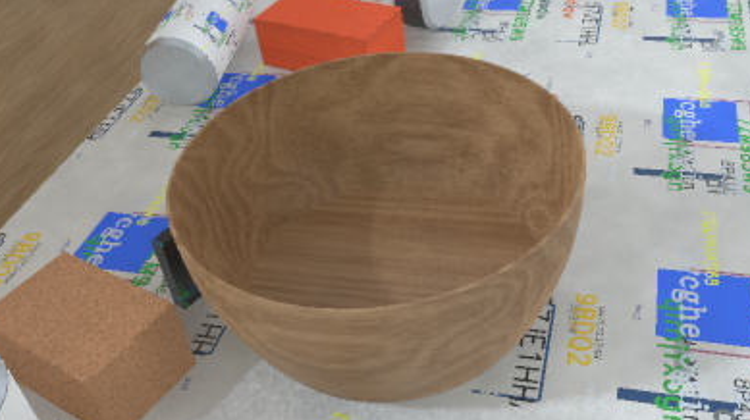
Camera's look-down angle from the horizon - 40 degrees
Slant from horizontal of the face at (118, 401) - 90 degrees
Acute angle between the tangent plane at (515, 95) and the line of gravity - 4 degrees
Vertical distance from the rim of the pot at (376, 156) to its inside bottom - 0.092 m
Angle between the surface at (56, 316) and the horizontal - 0 degrees
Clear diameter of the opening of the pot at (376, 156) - 0.226 m
